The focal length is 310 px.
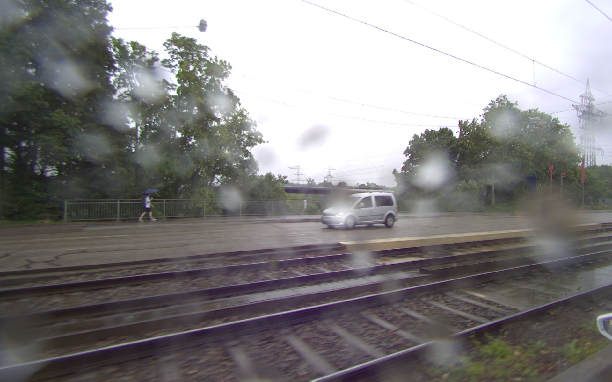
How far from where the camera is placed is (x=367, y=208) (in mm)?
15988

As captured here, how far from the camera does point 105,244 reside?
9267 millimetres

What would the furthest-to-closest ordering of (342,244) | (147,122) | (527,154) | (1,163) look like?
1. (527,154)
2. (147,122)
3. (1,163)
4. (342,244)

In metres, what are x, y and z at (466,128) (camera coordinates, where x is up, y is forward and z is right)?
(8.40, 42.04, 21.23)

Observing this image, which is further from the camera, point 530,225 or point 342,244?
point 530,225

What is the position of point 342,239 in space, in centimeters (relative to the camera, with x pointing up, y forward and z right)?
(-134, 947, 103)

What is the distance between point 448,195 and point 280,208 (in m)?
22.9

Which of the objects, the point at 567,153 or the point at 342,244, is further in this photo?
the point at 567,153

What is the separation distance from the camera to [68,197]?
17609 mm

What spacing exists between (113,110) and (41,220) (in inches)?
261

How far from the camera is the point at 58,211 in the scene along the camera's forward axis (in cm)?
1723

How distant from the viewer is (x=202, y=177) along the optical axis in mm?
24309

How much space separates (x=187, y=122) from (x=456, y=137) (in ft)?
113

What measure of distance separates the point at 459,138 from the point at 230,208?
32.5 m

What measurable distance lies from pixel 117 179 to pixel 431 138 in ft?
124

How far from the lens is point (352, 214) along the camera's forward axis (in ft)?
51.0

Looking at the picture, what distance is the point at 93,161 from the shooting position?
1791cm

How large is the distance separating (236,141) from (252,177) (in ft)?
14.0

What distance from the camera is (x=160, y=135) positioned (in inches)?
984

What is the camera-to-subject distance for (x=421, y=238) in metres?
10.8

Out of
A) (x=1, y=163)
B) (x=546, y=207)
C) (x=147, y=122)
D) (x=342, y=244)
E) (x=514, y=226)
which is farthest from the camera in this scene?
(x=546, y=207)

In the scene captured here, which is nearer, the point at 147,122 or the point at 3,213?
the point at 3,213

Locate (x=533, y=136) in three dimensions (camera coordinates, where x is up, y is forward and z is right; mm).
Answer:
(7274, 41405, 29656)
